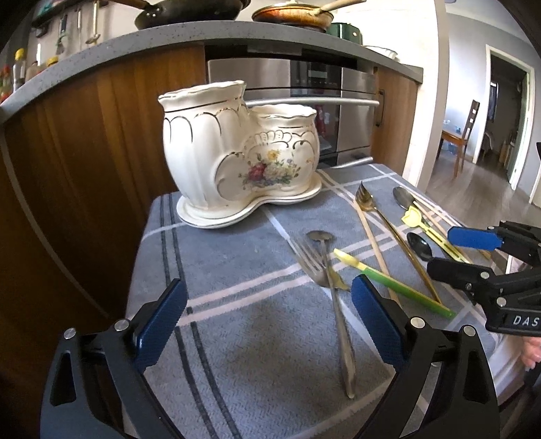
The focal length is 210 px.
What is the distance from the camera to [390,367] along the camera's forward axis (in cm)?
10.9

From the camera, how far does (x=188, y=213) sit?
0.751 feet

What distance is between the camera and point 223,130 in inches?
6.48

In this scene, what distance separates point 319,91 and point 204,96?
0.473 meters

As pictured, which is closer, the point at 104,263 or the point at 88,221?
the point at 88,221

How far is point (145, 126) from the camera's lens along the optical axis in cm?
32.8

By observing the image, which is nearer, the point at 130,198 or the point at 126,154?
the point at 126,154

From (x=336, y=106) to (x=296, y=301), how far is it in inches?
23.18

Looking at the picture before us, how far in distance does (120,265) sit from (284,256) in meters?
0.471

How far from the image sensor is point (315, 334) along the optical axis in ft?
0.460

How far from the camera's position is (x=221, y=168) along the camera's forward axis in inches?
7.10

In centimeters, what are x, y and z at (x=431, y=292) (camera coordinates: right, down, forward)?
(15.7, 7.1, 15.4)

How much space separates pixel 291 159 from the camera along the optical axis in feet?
0.697

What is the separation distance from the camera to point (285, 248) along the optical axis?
215 mm

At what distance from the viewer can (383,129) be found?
0.735 meters

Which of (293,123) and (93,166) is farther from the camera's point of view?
(93,166)

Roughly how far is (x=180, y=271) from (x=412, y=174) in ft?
4.057

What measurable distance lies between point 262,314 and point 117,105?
0.412m

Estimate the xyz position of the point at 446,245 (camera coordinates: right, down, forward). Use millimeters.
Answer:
(209, 30, 187)

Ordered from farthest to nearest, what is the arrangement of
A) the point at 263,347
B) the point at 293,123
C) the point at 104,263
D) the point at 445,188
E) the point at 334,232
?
the point at 445,188 > the point at 104,263 > the point at 334,232 > the point at 293,123 > the point at 263,347

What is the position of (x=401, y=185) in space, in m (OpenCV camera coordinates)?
(0.227, -0.060, 0.318)

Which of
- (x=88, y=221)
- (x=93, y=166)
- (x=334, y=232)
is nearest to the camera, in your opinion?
(x=334, y=232)

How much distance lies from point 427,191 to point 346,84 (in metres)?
1.262
